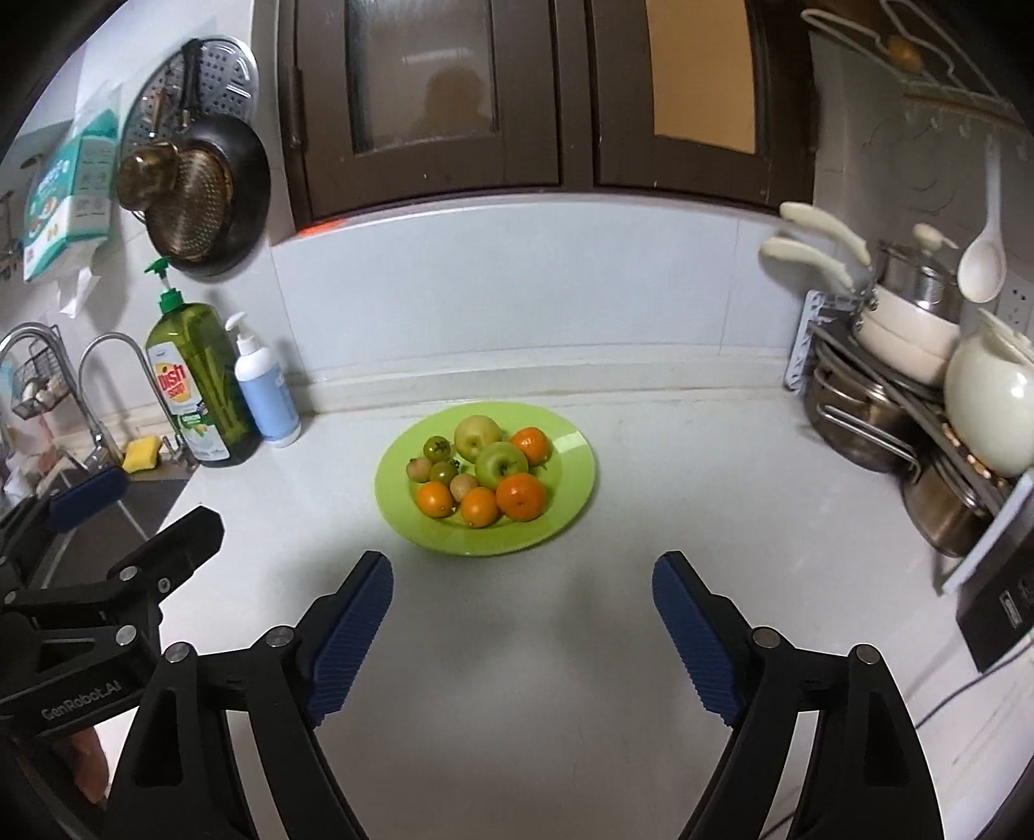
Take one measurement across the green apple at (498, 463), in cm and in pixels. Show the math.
Physical size: about 4.7 cm
Opposite edges: (476, 475), (522, 452)
Size in pixels = sqrt((522 - 476)^2 + (475 - 452)^2) = 51 px
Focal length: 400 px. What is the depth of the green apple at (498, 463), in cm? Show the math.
Depth = focal length * physical size / size in pixels = 400 * 4.7 / 51 = 36.9 cm
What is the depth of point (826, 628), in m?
0.238
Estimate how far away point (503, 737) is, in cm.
21.1
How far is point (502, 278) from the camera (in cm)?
44.2
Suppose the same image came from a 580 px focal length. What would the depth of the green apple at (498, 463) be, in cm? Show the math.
Depth = focal length * physical size / size in pixels = 580 * 4.7 / 51 = 53.5 cm
